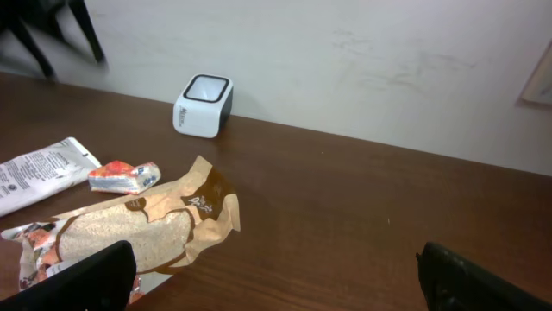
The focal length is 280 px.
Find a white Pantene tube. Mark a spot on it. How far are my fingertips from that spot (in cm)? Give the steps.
Where the fingertips would meet: at (272, 257), depth ≈ 9.5 cm
White Pantene tube: at (48, 169), depth ≈ 34.8 cm
Ahead = object depth - fingertip depth = 34.8 - 9.5 = 25.3 cm
Right of the fingertips ≈ -28.2 cm
Down from the fingertips ≈ -1.6 cm
Straight-line distance = √(ahead² + right² + down²) = √(25.3² + (-28.2)² + (-1.6)²) = 37.9 cm
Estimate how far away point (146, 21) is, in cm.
60.0
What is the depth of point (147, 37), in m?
0.62
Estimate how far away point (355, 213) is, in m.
0.39
